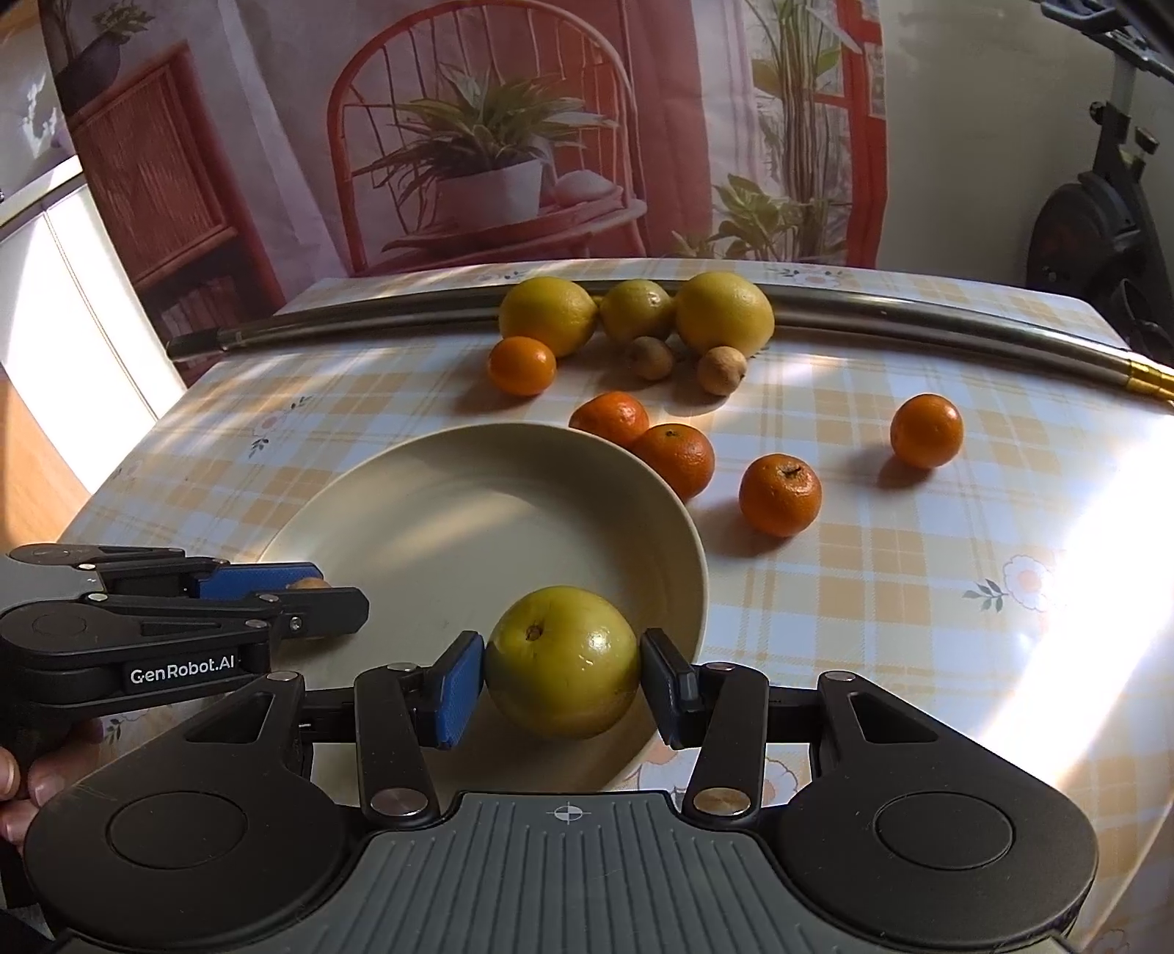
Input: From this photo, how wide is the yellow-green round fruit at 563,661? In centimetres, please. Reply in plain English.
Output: 3.7 cm wide.
